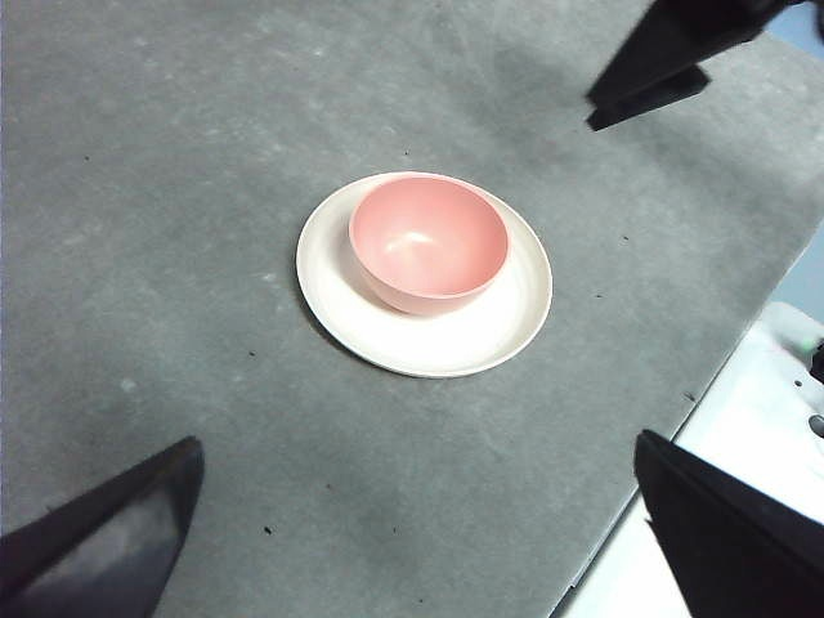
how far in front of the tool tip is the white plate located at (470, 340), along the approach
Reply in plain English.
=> The white plate lies ahead of the gripper tips, along the gripper axis, by 11.8in.
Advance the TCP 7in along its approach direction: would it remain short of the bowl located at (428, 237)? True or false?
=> True.
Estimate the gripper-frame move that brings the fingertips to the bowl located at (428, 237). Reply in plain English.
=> The TCP reaches the bowl located at (428, 237) after a tool-frame translation of 0.2in to the right, 1.7in down and 14.7in forward.
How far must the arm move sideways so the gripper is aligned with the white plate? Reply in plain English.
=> Seen from the wrist camera, the white plate is offset from the fingertips by 1.4in to the right.
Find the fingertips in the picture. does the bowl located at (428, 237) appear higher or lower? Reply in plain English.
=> In the picture, the bowl located at (428, 237) appears higher than the fingertips.
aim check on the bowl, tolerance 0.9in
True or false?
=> False.
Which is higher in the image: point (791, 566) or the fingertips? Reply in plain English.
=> The fingertips are higher in the image.
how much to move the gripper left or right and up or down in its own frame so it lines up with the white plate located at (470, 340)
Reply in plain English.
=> Aligning the claw with the white plate located at (470, 340) in the gripper's own frame takes 1.4in to the right and 4.1in down.
